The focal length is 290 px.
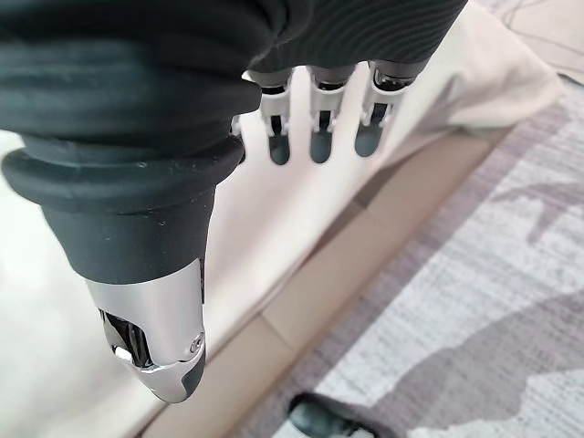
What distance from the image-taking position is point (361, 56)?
8.6 centimetres

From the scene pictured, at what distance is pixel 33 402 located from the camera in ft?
0.834

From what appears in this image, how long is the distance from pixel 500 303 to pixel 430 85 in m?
0.466

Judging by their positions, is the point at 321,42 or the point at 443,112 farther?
the point at 443,112

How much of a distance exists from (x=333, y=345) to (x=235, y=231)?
39.5 centimetres

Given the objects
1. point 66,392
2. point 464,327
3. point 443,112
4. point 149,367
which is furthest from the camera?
point 464,327

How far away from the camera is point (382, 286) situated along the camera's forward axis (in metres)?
0.620

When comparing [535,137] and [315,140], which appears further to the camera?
[535,137]

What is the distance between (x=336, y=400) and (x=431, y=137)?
1.606 feet

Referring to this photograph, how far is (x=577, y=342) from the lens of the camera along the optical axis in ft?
1.726

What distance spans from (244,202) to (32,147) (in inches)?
9.93

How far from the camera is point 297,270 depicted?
0.386 m

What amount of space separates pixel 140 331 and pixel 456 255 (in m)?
0.697

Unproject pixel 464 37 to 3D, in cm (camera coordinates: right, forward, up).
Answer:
(24.1, 37.4, 25.5)

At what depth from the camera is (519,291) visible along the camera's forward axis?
581 millimetres

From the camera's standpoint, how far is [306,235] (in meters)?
0.348

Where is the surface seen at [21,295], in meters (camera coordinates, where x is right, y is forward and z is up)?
(-0.226, 0.252, -0.054)

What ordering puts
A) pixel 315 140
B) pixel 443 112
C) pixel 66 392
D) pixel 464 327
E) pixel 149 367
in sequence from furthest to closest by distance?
pixel 464 327
pixel 443 112
pixel 66 392
pixel 315 140
pixel 149 367

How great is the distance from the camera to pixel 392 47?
3.31 inches

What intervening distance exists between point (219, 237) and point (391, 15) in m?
0.253

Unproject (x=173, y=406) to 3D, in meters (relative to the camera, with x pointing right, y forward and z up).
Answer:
(-0.125, 0.343, -0.206)

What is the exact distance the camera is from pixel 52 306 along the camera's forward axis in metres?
0.254

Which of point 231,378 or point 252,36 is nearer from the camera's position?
point 252,36
